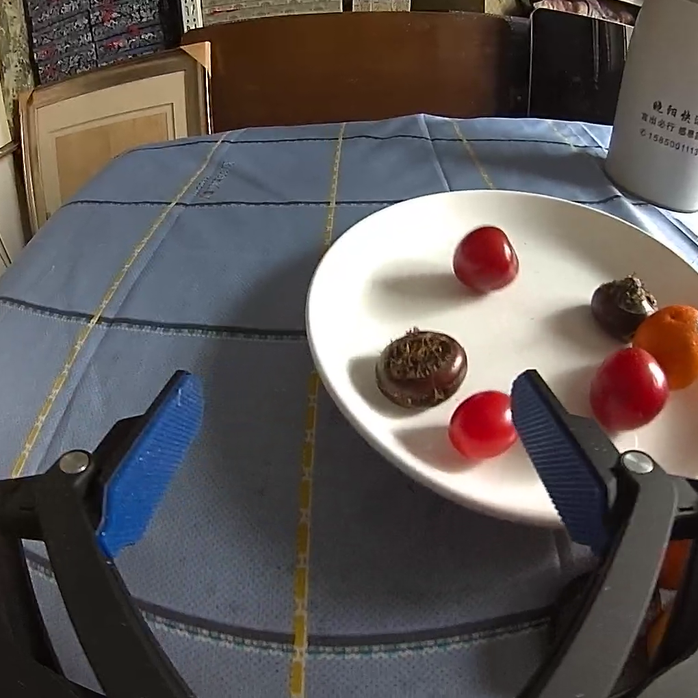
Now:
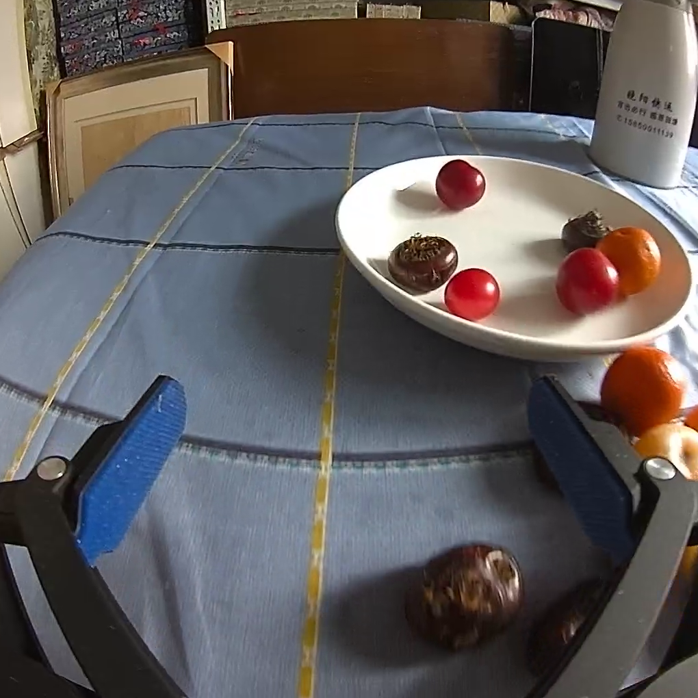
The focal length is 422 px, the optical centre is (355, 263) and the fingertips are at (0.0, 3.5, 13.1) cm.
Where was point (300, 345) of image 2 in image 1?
[266, 485]
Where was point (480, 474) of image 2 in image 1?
[484, 654]
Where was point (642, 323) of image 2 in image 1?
[694, 436]
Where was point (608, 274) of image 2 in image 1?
[656, 379]
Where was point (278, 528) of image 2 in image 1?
out of view
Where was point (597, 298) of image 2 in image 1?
[641, 411]
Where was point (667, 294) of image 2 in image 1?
out of view
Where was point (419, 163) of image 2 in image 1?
[420, 207]
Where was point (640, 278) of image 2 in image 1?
[691, 372]
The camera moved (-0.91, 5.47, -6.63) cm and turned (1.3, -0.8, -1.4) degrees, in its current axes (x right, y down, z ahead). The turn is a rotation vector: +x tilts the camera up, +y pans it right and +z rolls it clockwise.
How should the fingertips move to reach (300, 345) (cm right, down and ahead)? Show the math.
In image 1: (266, 485)
Lens distortion: too large to triangulate
Estimated depth: about 22.8 cm
Right of the camera: about -3.0 cm
Down from the camera: about 4.6 cm
Offset = (right, down, depth) - fingertips = (-3.0, 4.6, 22.8) - (0.0, 3.5, 13.1) = (-3.0, 1.1, 9.7) cm
Would the fingertips close on that exact spot? no
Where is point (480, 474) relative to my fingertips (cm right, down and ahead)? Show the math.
In image 1: (484, 654)
Lens distortion: too large to triangulate
Estimated depth: about 15.9 cm
Right of the camera: about 5.3 cm
Down from the camera: about 9.1 cm
Offset = (right, down, depth) - fingertips = (5.3, 9.1, 15.9) - (0.0, 3.5, 13.1) = (5.3, 5.6, 2.8) cm
Would the fingertips close on that exact spot? no
